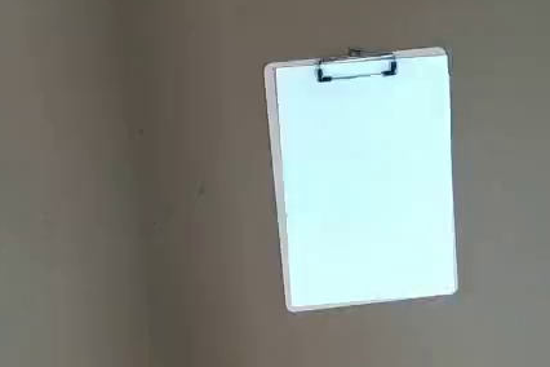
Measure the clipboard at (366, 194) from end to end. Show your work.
True size ≈ 31.3 cm
Edge pixels: (354, 49), (375, 301)
Size in the image = sqrt((375 - 354)^2 + (301 - 49)^2) = 253 px
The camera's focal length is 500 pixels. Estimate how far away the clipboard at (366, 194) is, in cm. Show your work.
Depth = focal length * true size / size in the image = 500 * 31.3 / 253 = 61.9 cm
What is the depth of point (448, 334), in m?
0.639
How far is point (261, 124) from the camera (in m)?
0.606
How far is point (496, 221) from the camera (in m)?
0.624
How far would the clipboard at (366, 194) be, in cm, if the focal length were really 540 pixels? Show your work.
Depth = focal length * true size / size in the image = 540 * 31.3 / 253 = 66.8 cm
